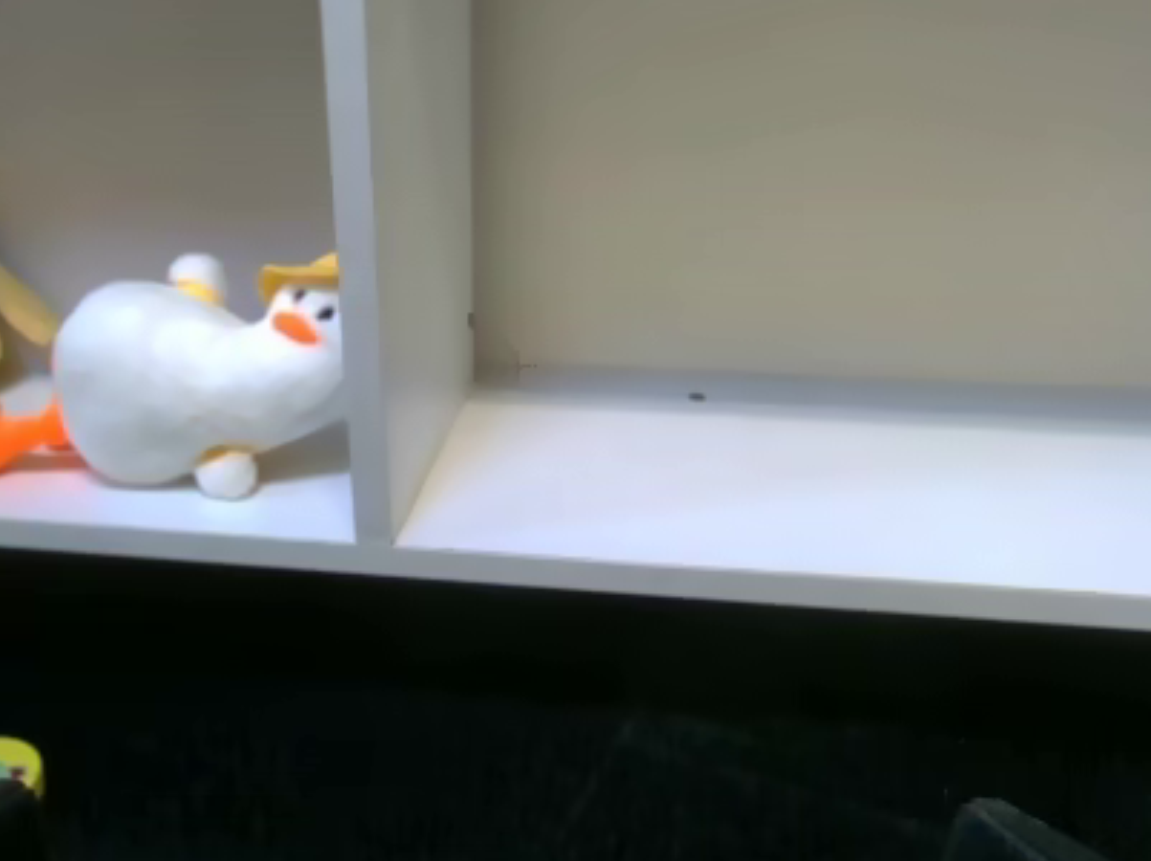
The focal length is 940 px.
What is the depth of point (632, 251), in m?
0.459
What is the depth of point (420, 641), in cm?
42.8
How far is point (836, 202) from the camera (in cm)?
43.8
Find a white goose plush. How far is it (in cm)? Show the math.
Pixel: (190, 388)
Edge pixels: (137, 282), (137, 483)
Span in the image = 483 − 282 = 201 px
Physical span ≈ 7.4 cm
Depth = focal length × physical span / span in the image = 940 × 7.4 / 201 = 34.6 cm
